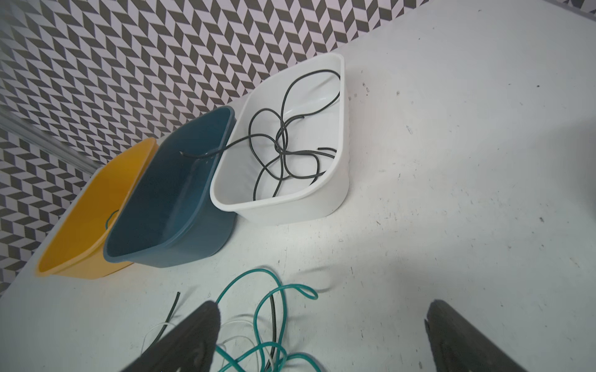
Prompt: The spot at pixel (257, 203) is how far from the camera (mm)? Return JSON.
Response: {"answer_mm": 212}

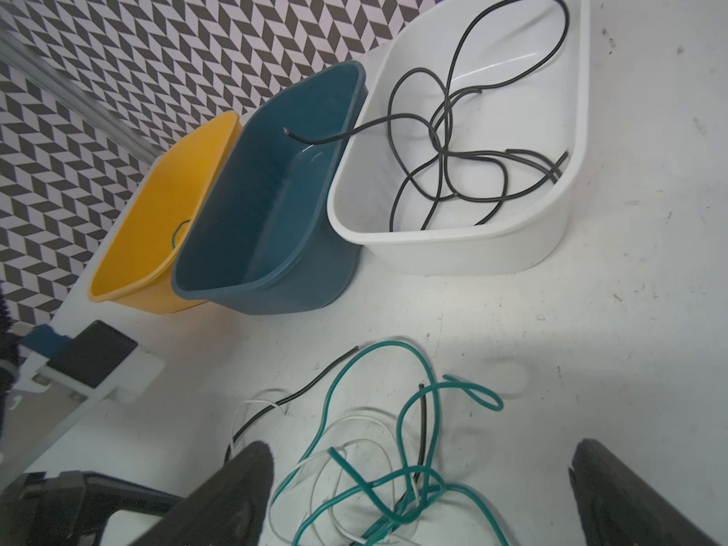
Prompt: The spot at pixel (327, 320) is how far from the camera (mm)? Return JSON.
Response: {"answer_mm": 280}

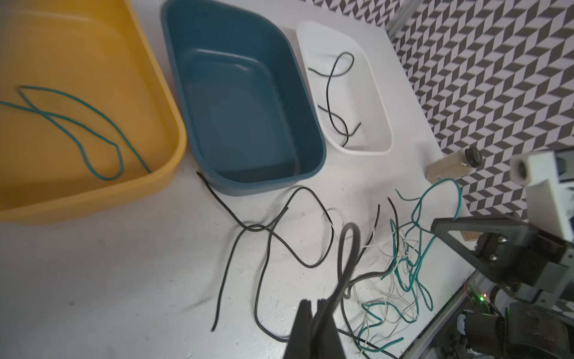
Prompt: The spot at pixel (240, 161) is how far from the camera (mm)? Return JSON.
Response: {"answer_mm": 290}

